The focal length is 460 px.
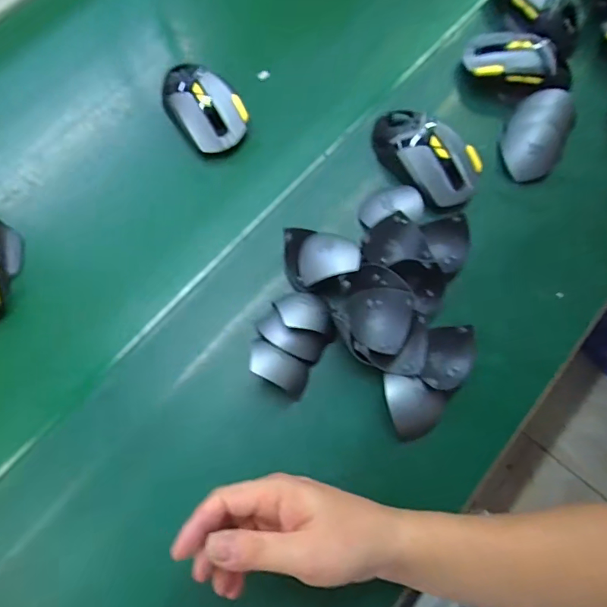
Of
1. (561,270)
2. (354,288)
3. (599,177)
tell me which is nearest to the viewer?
(354,288)

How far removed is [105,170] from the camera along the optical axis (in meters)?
0.49

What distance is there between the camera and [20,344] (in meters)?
0.42

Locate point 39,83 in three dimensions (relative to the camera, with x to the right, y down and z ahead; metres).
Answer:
(-0.295, -0.247, 0.515)

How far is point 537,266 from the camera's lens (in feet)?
1.52

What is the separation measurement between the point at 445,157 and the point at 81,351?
0.39 m

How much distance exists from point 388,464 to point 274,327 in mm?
155

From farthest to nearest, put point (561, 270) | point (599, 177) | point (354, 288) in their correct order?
point (599, 177) → point (561, 270) → point (354, 288)

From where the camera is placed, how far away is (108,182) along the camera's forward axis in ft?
1.59

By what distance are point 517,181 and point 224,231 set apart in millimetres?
311

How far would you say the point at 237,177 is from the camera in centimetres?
50.2

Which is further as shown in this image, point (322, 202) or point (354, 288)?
point (322, 202)

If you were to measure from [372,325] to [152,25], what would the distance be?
18.11 inches

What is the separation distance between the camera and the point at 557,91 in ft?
1.71

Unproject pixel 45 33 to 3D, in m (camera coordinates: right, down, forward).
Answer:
(-0.298, -0.312, 0.533)

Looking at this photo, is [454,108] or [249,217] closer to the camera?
[249,217]

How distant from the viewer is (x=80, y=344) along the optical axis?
1.372 feet

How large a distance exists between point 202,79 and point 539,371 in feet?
1.43

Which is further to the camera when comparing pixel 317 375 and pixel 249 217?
pixel 249 217

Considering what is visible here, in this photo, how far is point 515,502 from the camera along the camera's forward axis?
41.78 inches

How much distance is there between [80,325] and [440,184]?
0.36 metres

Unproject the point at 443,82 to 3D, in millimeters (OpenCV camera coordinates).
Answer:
(162, -256, 533)

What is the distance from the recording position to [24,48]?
1.718 ft
